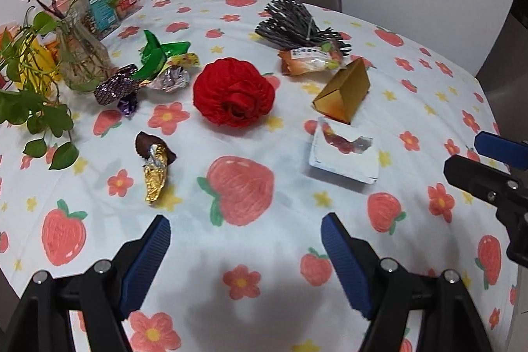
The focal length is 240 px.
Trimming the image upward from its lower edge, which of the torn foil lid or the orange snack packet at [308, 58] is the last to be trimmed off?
the orange snack packet
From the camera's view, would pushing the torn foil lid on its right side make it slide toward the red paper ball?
yes
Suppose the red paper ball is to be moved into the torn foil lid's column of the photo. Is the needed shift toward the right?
yes
